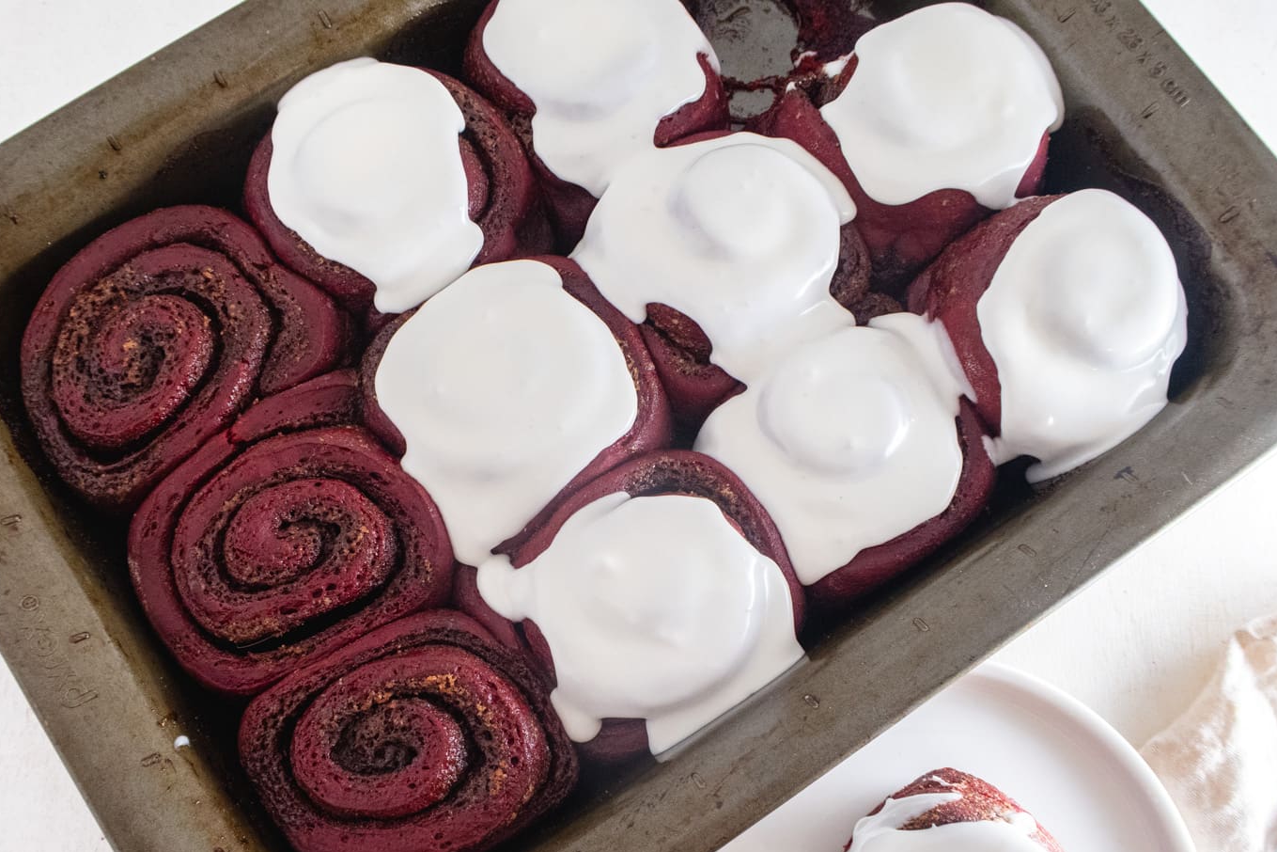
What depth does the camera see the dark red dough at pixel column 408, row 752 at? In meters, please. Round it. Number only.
0.45
